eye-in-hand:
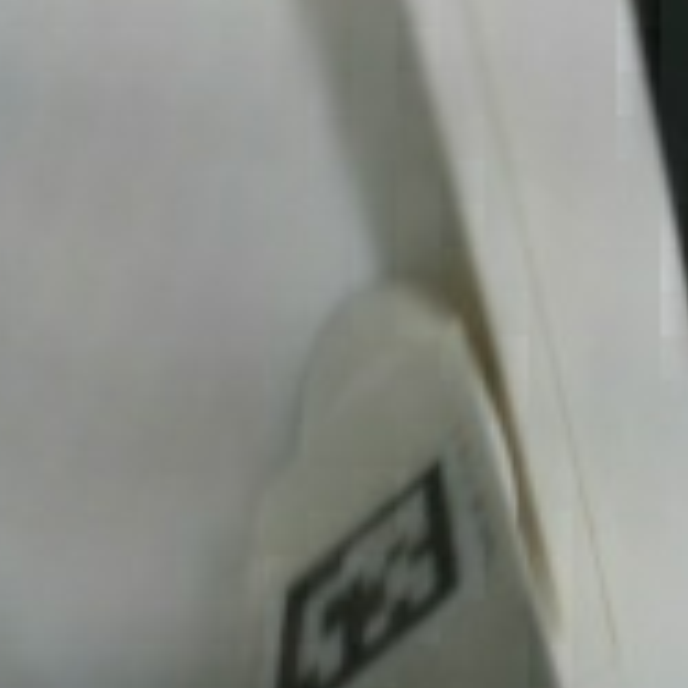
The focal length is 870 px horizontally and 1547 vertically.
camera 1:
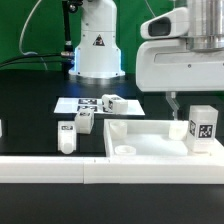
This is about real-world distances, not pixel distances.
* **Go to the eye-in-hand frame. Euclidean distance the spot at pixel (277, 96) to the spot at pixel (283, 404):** 1.2 inches
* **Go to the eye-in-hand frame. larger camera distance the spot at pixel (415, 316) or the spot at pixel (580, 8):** the spot at pixel (415, 316)
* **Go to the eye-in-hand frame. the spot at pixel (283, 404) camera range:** 6.0 inches
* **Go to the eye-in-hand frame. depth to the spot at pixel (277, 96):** 5.7 inches
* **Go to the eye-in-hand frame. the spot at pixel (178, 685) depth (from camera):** 6.2 inches
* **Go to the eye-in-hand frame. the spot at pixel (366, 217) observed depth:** 5.8 inches
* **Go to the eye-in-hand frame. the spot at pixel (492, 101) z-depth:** 4.7 inches
